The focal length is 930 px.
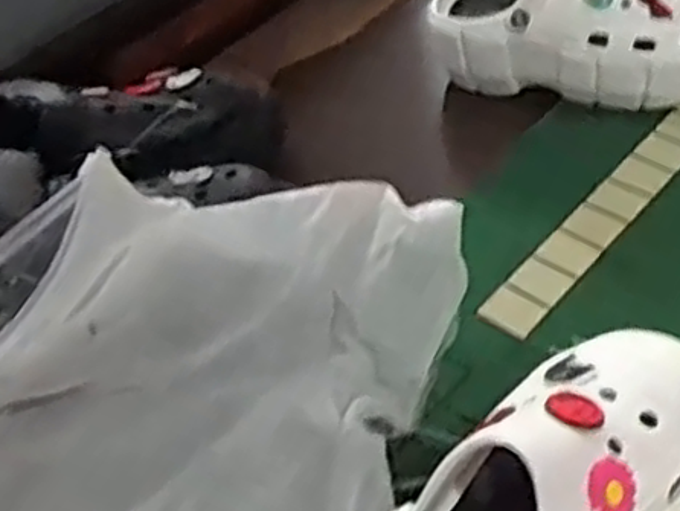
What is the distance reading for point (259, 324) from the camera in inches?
22.29

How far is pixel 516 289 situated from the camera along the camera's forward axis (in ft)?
2.018

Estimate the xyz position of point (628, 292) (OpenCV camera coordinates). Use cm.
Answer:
(18.5, 2.4, 58.4)

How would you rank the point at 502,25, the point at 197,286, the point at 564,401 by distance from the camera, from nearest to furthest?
the point at 564,401, the point at 197,286, the point at 502,25

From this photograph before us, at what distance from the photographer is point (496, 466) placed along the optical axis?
46.6 cm

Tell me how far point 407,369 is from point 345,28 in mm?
492

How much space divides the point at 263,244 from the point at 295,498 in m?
0.142

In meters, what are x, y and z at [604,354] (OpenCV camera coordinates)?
(0.133, 0.050, 0.463)

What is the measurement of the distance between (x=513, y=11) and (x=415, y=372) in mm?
316

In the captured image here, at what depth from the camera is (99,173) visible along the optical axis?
50.0cm

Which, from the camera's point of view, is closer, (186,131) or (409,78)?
(186,131)

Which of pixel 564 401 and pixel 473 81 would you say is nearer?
pixel 564 401

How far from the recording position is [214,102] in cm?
72.4

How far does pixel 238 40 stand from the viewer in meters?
0.904

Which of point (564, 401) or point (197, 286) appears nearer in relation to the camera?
point (564, 401)

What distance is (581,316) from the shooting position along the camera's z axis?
0.585m

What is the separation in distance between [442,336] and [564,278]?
129 millimetres

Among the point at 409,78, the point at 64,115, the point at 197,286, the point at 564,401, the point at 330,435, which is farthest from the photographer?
the point at 409,78

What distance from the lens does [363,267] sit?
555 mm

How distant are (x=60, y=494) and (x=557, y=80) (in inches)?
17.70

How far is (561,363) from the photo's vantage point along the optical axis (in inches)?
18.13

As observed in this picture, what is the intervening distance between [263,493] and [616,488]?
18.7 centimetres

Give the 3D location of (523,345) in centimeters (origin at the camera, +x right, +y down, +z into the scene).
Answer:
(11.6, 5.7, 58.5)
